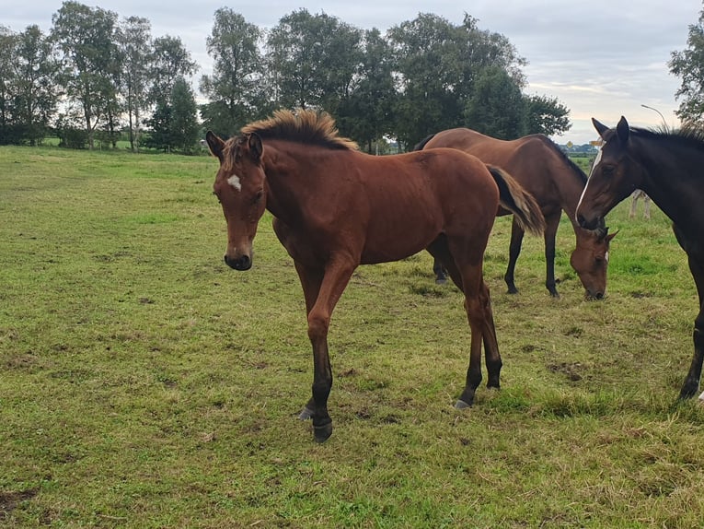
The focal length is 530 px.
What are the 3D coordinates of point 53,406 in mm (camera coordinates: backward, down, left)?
(-3662, 976, 2046)

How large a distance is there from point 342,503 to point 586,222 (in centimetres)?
283

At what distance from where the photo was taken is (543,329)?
18.7 ft

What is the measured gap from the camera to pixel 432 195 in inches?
155

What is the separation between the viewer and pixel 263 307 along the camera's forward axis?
6.16 metres

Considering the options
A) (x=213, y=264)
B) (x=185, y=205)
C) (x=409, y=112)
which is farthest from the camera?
(x=409, y=112)

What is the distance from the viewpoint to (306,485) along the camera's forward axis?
2889 mm

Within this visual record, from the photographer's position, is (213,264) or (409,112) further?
(409,112)

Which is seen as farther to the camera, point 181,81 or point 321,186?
point 181,81

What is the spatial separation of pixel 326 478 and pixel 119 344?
2.79 meters

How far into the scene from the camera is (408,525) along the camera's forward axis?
2541 mm

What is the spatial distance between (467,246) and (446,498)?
186 centimetres

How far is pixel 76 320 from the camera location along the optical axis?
5.40m

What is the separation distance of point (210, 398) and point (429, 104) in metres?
43.1

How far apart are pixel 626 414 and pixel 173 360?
354 centimetres

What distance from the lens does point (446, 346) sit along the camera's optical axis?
5.18 metres

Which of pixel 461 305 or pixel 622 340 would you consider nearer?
pixel 622 340

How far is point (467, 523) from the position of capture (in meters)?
2.56

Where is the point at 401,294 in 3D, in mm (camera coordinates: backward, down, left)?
(-6999, 392, -652)

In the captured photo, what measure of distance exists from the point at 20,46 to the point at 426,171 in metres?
51.0

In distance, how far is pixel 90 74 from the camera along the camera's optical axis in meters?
44.5

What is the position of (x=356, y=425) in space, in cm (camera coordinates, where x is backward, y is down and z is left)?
(-361, 109, -3)

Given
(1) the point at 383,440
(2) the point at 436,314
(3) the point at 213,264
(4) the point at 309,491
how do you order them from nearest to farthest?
(4) the point at 309,491 → (1) the point at 383,440 → (2) the point at 436,314 → (3) the point at 213,264
